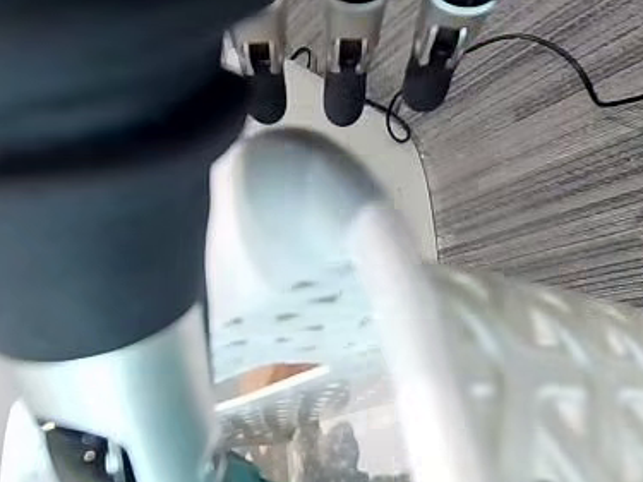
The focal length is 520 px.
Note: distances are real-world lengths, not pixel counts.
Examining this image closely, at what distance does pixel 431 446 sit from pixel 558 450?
23 millimetres

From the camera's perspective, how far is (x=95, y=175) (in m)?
0.060

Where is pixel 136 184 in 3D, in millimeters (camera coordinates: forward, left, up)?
(62, 22, 7)

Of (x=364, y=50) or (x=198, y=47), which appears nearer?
(x=198, y=47)

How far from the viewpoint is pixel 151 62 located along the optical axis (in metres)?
0.053

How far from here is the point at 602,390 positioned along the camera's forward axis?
0.093 meters

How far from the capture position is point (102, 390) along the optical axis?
0.077 metres

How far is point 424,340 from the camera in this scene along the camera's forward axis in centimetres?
7.7

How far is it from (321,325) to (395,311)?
7.2cm

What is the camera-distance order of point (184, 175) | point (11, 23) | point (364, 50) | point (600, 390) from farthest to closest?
point (364, 50)
point (600, 390)
point (184, 175)
point (11, 23)

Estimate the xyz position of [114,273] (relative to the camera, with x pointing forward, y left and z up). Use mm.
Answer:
(70, 28, -4)

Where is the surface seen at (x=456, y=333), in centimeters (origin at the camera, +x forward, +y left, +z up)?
(8.0, -2.0, -1.4)

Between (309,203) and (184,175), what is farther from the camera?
(309,203)

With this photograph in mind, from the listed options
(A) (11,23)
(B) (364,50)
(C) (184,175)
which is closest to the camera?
(A) (11,23)

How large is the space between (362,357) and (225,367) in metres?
0.067

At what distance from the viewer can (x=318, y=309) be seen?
136mm

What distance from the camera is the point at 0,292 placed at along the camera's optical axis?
0.066m

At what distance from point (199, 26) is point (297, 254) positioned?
0.059 meters

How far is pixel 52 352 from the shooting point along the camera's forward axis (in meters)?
0.074

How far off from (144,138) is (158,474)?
5.6 centimetres

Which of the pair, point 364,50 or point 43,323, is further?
point 364,50

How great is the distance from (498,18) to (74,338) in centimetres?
80.7

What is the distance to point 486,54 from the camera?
75.5cm
